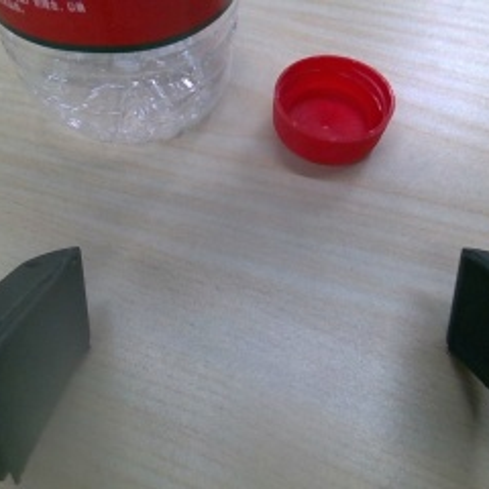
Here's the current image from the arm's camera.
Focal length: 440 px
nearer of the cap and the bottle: the bottle
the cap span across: 1.3 inches
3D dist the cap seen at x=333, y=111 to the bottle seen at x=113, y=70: 2.6 inches
